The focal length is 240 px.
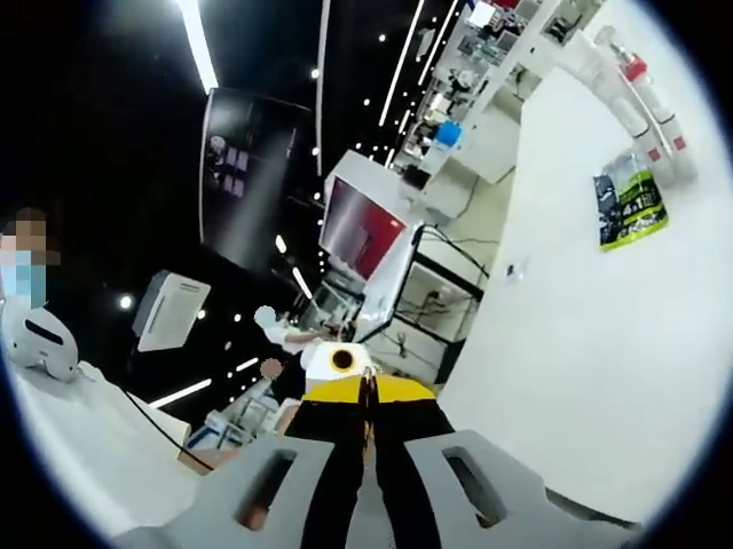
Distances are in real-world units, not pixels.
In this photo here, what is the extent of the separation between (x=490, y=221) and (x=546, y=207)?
2.33 metres

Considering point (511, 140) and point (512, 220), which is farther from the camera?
point (511, 140)

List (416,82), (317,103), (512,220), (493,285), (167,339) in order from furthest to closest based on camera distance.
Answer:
(416,82)
(317,103)
(167,339)
(512,220)
(493,285)

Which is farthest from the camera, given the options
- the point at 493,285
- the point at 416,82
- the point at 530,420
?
the point at 416,82

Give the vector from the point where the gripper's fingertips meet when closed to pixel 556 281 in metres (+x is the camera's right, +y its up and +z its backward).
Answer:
(0.263, 0.039, -0.150)

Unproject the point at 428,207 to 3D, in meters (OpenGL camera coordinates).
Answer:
(1.049, 1.107, -4.060)

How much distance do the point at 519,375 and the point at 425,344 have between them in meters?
1.52

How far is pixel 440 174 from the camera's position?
11.007ft

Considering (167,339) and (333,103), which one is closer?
(167,339)

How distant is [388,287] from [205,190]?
66.7cm

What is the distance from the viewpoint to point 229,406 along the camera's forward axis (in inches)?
171.05

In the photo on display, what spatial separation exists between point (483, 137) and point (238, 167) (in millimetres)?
2673

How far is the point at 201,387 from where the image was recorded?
11.297 feet

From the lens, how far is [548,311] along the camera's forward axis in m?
0.27

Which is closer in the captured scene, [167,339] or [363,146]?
[167,339]

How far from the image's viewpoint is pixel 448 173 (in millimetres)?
3348

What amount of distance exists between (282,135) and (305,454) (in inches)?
23.87

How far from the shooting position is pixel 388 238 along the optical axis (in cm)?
62.1

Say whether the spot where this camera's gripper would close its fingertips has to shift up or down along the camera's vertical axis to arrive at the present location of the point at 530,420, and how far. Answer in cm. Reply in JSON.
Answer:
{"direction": "down", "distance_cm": 11.6}

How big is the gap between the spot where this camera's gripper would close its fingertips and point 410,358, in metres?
1.76

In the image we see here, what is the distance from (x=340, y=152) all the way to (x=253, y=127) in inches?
184.21

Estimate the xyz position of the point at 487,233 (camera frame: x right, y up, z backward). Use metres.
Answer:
(1.270, 0.396, -2.366)

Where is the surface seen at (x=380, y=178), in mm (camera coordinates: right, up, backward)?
(233, 1799, -4512)

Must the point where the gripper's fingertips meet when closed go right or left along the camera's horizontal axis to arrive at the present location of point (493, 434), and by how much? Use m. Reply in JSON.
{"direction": "right", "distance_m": 0.149}

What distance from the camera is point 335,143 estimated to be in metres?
4.21

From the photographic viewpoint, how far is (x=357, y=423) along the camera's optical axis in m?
0.07

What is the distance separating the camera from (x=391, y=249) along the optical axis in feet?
2.11
